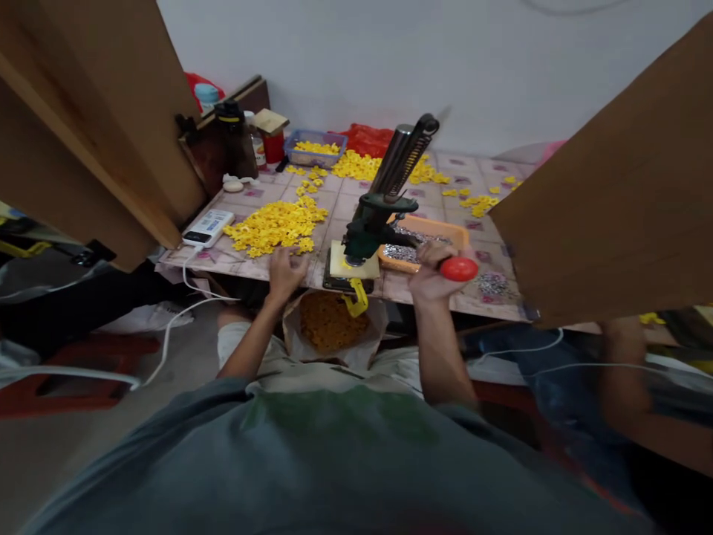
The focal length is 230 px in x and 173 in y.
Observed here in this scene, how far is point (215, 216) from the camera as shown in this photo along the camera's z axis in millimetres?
549

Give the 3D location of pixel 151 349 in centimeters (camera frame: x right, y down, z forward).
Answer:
(-95.2, 51.2, 95.3)

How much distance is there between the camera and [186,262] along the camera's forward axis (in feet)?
1.567

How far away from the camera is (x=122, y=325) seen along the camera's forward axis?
836mm

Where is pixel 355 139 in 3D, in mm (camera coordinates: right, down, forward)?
(-9, -656, 895)

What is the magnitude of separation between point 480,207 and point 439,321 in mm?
659

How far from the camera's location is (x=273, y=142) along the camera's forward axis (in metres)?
0.725

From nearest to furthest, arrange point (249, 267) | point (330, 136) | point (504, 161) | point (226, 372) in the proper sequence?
point (226, 372) → point (249, 267) → point (330, 136) → point (504, 161)

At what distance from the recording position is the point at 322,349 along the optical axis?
0.882 m

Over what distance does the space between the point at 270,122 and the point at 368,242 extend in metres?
0.652

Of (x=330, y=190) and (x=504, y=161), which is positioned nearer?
(x=330, y=190)

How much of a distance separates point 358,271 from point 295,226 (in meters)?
0.240

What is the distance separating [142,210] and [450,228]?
722 millimetres

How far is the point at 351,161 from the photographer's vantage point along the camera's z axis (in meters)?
0.836

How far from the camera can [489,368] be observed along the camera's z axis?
3.166 ft

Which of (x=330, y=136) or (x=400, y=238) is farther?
(x=330, y=136)

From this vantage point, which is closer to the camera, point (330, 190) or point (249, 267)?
point (249, 267)

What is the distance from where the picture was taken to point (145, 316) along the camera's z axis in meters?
0.882

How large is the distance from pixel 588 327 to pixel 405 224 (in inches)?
19.99

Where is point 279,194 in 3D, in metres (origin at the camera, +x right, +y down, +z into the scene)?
(-0.243, -0.304, 0.694)

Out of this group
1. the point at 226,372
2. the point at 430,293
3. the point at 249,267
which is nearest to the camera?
the point at 430,293

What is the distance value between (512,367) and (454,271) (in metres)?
0.912

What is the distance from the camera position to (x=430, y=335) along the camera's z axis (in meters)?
0.359
